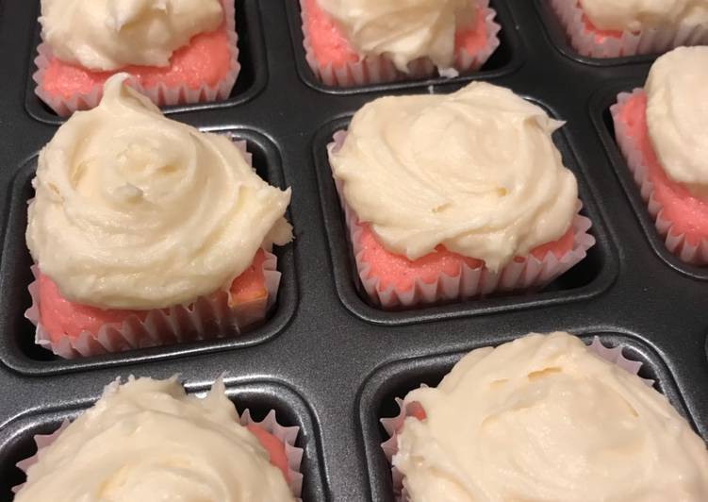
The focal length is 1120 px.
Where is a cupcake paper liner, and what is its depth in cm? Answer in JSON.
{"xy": [244, 421], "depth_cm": 22.3}
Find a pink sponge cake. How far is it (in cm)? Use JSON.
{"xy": [164, 450], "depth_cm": 20.5}
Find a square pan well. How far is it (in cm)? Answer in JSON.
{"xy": [433, 376], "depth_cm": 23.2}
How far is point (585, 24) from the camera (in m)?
0.283
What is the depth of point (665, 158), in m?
0.246
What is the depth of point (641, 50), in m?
0.284
